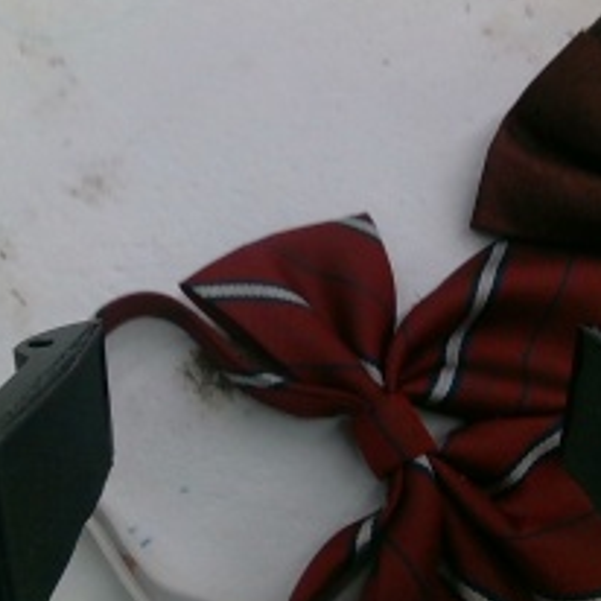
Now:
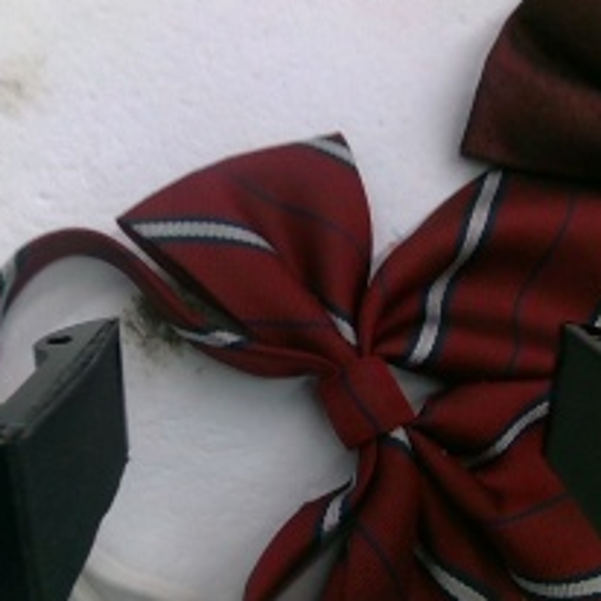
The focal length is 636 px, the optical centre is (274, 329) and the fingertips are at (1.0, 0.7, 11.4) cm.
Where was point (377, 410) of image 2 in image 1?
[402, 440]
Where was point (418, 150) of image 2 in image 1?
[435, 226]
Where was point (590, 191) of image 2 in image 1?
[587, 255]
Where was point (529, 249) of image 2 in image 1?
[534, 304]
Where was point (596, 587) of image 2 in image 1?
out of view
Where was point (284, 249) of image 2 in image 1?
[319, 306]
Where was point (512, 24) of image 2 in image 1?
[509, 121]
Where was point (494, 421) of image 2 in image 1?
[509, 452]
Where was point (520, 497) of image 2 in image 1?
[537, 521]
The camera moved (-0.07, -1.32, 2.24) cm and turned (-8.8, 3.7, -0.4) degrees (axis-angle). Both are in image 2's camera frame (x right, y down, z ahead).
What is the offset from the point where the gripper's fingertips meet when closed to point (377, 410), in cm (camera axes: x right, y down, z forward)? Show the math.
Same point in image 1: (402, 440)
Lens distortion: small
Without the rotation = (402, 440) rotated by (8.8, -3.7, 0.4) degrees = (358, 341)
Shift in y = 341 - 410 = -69 px
Pixels from centre = 341 - 329 = 12 px
Depth = (focal length × move down - pixels from centre × move ahead) / shift = (636 × (-1.32) - 12 × 2.24) / (-69) = (-839.52 - 26.88) / (-69) = -866.4 / (-69) = 12.6 cm
Right of the camera = (x - centre x) × depth / focal length = (377 - 274) × 12.6 / 636 = 2.0 cm
Down from the camera = (y - centre y) × depth / focal length = (410 - 329) × 12.6 / 636 = 1.6 cm
From the fingertips = (right, down, depth) - fingertips = (2.0, 1.6, 12.6) - (1.0, 0.7, 11.4) = (1.0, 0.9, 1.2) cm
Between the fingers? maybe
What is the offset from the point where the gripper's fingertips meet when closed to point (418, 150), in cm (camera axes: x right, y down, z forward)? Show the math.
Same point in image 1: (435, 226)
Lens distortion: small
Without the rotation = (435, 226) rotated by (8.8, -3.7, 0.4) degrees = (398, 126)
Shift in y = 126 - 150 = -24 px
Pixels from centre = 126 - 329 = -203 px
Depth = (focal length × move down - pixels from centre × move ahead) / shift = (636 × (-1.32) - (-203) × 2.24) / (-24) = (-839.52 - (-454.72)) / (-24) = -384.8 / (-24) = 16.0 cm
Right of the camera = (x - centre x) × depth / focal length = (418 - 274) × 16.0 / 636 = 3.6 cm
Down from the camera = (y - centre y) × depth / focal length = (150 - 329) × 16.0 / 636 = -4.5 cm
From the fingertips = (right, down, depth) - fingertips = (3.6, -4.5, 16.0) - (1.0, 0.7, 11.4) = (2.6, -5.2, 4.6) cm
Between the fingers? no
